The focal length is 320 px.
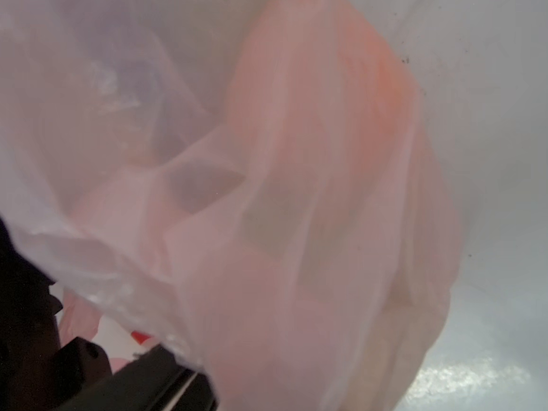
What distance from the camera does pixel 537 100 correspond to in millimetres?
132

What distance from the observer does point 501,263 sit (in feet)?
0.47

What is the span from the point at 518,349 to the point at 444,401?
42mm

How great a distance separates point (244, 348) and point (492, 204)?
12.5 centimetres

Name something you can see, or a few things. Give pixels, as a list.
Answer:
- bag (227, 166)

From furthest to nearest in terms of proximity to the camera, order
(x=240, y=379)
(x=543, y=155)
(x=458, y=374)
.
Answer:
(x=458, y=374) > (x=543, y=155) > (x=240, y=379)

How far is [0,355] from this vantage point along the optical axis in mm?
96

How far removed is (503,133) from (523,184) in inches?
0.88

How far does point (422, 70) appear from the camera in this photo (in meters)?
0.15

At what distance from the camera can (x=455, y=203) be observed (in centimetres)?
14.8

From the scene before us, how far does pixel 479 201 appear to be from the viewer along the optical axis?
14.4cm

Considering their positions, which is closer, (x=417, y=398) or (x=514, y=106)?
(x=514, y=106)

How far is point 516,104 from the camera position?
135 millimetres

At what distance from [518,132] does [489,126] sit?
11 millimetres

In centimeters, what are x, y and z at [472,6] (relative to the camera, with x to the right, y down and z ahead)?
(9.0, -8.4, 14.0)

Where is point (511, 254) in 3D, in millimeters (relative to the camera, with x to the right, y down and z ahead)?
(105, 20, 140)

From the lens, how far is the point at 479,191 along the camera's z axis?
0.14 metres

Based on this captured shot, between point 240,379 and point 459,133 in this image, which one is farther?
point 459,133
